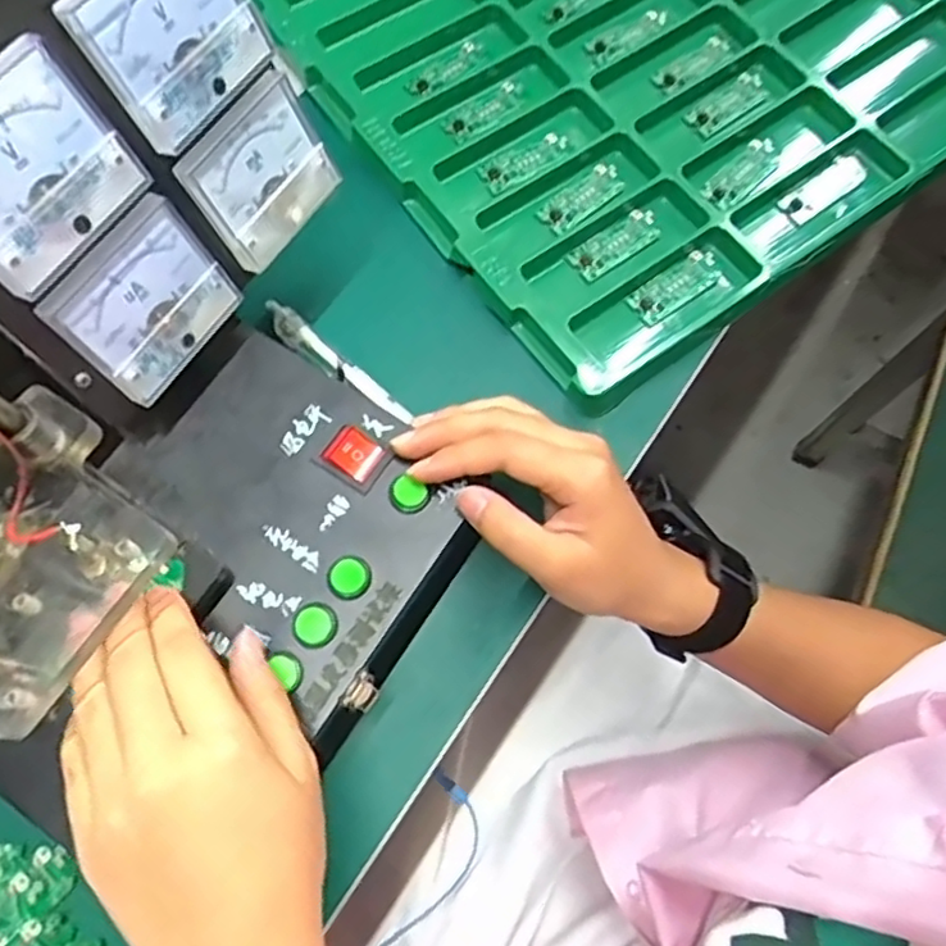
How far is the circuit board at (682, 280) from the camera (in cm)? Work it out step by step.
Edges: (629, 307), (717, 259)
Physical span ≈ 5.6 cm
Apparent span = √((717 − 629)² + (307 − 259)²) = 100 px
Focal length ≈ 760 px
Distance = focal length × physical span ÷ apparent span = 760 × 5.6 ÷ 100 = 42.6 cm
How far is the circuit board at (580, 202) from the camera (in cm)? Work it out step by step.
Edges: (543, 224), (617, 167)
Physical span ≈ 5.5 cm
Apparent span = √((617 − 543)² + (224 − 167)²) = 93 px
Distance = focal length × physical span ÷ apparent span = 760 × 5.5 ÷ 93 = 44.9 cm
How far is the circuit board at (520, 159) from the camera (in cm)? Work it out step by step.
Edges: (481, 180), (572, 140)
Physical span ≈ 6.0 cm
Apparent span = √((572 − 481)² + (180 − 140)²) = 99 px
Distance = focal length × physical span ÷ apparent span = 760 × 6.0 ÷ 99 = 46.1 cm
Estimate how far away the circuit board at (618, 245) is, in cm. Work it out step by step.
Edges: (572, 268), (655, 214)
Physical span ≈ 5.6 cm
Apparent span = √((655 − 572)² + (268 − 214)²) = 99 px
Distance = focal length × physical span ÷ apparent span = 760 × 5.6 ÷ 99 = 43.0 cm
